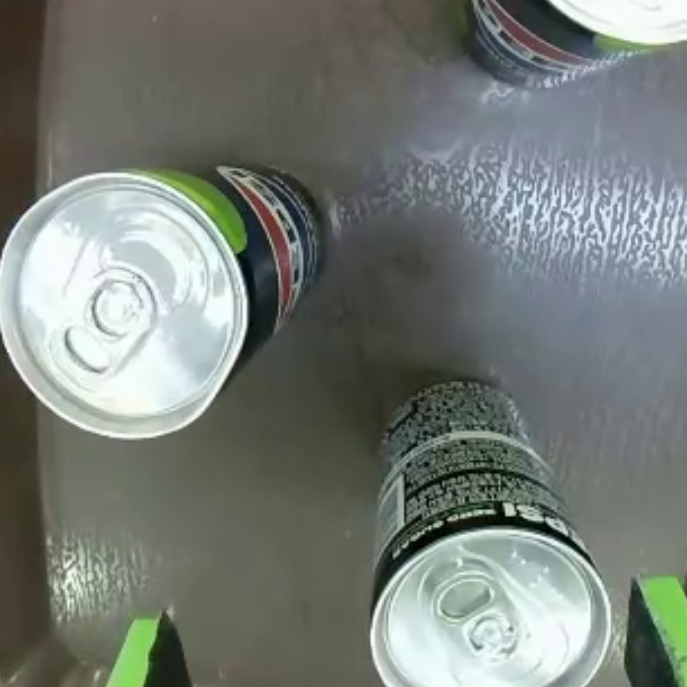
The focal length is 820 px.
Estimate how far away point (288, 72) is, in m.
0.25
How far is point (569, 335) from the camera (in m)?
0.27
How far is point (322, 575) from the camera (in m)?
0.29
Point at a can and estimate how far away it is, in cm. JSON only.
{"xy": [144, 279], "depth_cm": 14.9}
